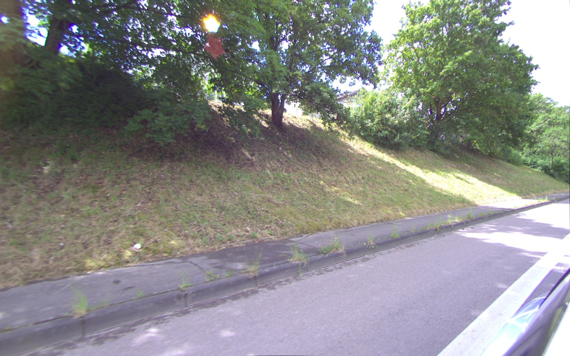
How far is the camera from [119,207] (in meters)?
5.66

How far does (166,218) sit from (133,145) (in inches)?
156

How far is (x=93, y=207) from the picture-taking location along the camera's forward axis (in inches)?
213

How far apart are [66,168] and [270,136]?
28.8 ft

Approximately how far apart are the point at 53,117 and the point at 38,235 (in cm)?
486

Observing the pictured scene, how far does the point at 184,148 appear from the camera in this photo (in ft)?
30.9

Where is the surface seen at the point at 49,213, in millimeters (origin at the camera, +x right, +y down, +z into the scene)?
(-3973, 634, 5043)

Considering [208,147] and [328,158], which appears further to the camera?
[328,158]

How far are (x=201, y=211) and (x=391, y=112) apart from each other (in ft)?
64.2

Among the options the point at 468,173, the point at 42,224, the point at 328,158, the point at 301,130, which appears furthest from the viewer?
the point at 468,173

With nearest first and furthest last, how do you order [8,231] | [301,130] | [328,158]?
[8,231]
[328,158]
[301,130]

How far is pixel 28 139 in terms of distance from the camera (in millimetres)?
6994

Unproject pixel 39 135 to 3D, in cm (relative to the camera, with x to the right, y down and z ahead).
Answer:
(-596, -93, 726)

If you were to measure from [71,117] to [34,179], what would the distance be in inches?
124

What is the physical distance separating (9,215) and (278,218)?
4.91 meters

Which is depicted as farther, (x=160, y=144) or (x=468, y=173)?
(x=468, y=173)

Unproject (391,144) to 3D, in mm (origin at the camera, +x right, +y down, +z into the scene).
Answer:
(7744, -2066, 20717)

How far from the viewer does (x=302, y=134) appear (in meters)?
15.9

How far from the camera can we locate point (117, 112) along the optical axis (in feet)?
31.2

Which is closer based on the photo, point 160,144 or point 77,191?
point 77,191

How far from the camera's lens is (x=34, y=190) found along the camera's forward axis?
5.66 m

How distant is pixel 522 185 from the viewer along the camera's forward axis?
23.6 meters

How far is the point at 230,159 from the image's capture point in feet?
33.2
